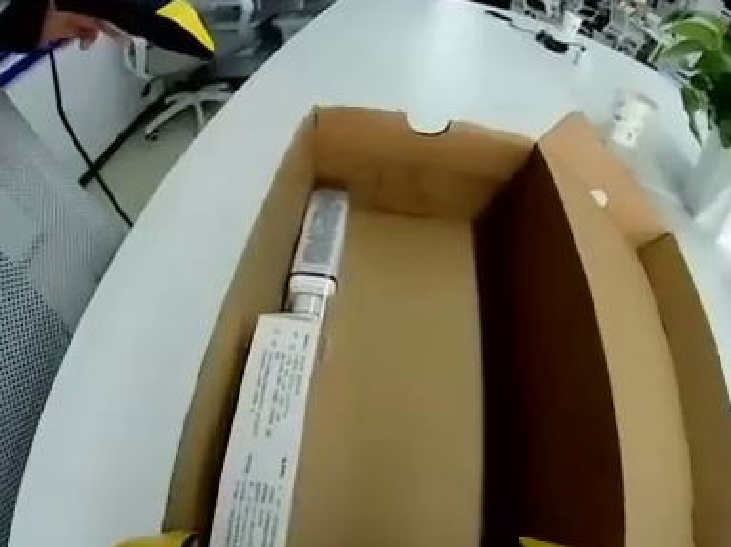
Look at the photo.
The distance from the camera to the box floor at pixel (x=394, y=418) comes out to 21 centimeters.
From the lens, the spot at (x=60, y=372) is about 21 centimeters away.
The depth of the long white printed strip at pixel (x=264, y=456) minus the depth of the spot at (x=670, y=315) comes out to -12 centimeters.
